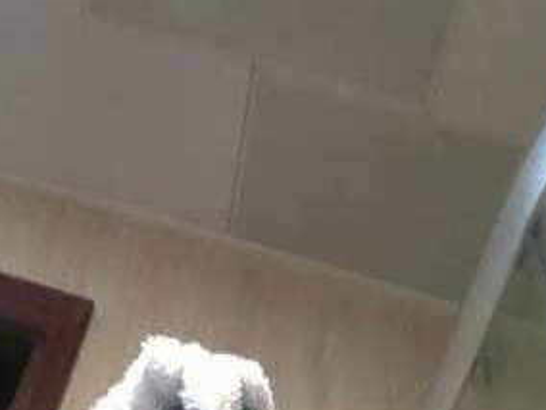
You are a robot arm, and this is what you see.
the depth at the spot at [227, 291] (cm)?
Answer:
approx. 115.4 centimetres
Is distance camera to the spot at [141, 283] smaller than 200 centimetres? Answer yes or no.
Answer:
yes
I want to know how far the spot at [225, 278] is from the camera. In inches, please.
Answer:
approx. 46.4 inches
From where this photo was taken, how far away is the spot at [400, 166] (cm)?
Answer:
approx. 114.1 centimetres
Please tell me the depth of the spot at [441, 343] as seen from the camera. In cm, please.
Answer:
approx. 119.2 centimetres
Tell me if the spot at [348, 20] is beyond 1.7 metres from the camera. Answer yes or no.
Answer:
no
